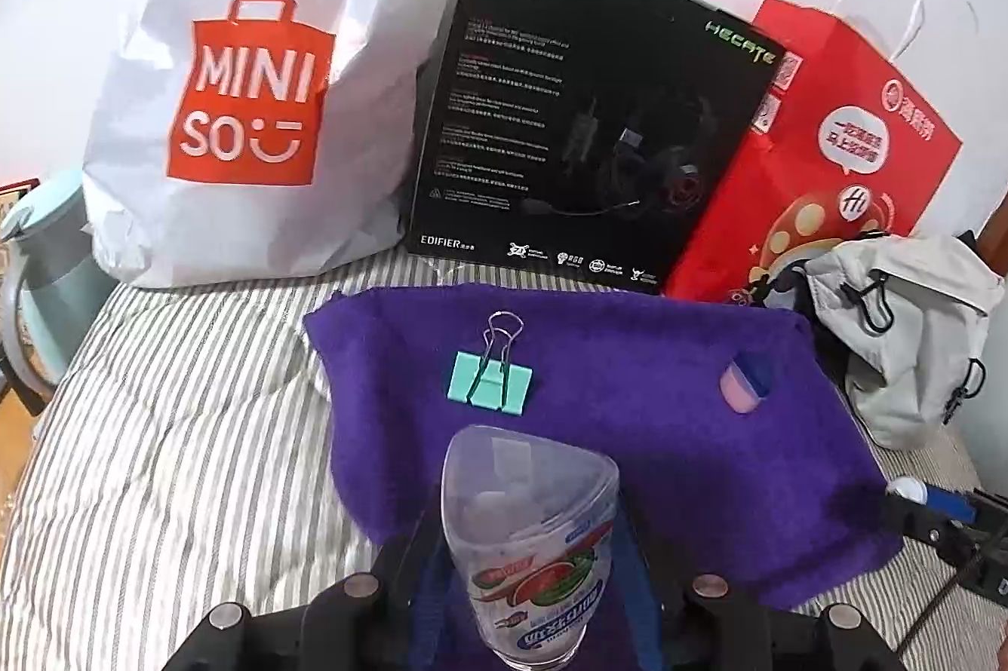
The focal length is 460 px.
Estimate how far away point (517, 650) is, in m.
0.111
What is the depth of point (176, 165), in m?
0.168
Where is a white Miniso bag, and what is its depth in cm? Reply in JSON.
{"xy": [249, 137], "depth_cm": 17.0}
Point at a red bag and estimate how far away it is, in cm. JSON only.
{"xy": [844, 151], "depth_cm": 25.2}
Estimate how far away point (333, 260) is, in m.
0.274
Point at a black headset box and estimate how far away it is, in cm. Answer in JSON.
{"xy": [597, 99], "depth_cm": 24.7}
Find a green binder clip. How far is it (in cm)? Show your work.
Location: (496, 385)
Endpoints: (461, 351), (530, 368)
Size in pixels = √((530 − 461)² + (368 − 351)²) = 71 px
Real size ≈ 3.8 cm
Distance from the camera = focal length × real size ÷ size in pixels = 460 × 3.8 ÷ 71 = 24.6 cm
